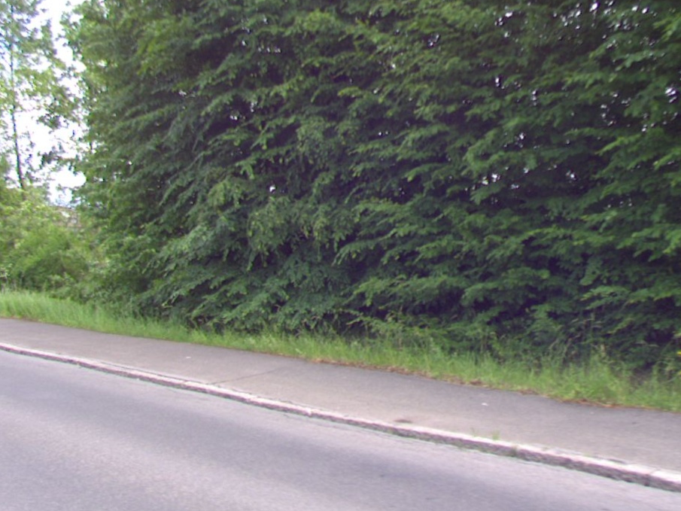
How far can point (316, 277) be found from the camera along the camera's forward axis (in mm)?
12169

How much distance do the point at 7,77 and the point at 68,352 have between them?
17514 mm

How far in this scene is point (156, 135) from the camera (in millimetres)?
15672

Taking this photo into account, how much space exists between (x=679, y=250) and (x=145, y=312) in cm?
1038

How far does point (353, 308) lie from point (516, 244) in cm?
340

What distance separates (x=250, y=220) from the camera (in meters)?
13.7

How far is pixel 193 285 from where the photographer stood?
12.8m

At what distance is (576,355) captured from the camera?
377 inches

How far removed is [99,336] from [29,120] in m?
16.9

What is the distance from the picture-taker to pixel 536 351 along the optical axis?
31.4ft

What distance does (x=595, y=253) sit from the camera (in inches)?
360

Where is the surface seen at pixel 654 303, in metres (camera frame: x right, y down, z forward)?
(3.63, 0.54, 8.54)

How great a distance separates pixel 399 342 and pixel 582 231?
3.69m

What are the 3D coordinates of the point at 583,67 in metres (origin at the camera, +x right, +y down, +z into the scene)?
(3.02, -2.27, 9.12)

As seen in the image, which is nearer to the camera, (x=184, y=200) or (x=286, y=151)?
(x=286, y=151)

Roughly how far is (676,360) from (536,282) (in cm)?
190

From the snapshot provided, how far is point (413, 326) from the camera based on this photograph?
11.4 meters

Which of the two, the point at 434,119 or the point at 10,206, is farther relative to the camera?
the point at 10,206

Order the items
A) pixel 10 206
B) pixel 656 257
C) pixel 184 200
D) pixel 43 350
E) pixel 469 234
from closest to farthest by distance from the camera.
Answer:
pixel 656 257
pixel 469 234
pixel 43 350
pixel 184 200
pixel 10 206

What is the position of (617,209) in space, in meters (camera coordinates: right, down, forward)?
(3.25, -0.52, 8.66)

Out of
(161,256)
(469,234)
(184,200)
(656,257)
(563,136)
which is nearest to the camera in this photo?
(656,257)

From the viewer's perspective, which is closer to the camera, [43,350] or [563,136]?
[563,136]

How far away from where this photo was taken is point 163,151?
1540 cm
